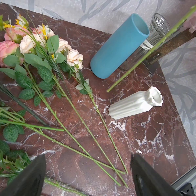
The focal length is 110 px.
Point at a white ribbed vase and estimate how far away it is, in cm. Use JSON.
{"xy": [136, 103], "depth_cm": 31.6}
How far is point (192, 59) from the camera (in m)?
0.65
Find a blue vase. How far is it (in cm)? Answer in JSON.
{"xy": [117, 47], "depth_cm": 33.3}
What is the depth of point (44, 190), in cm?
27.1
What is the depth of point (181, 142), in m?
0.58
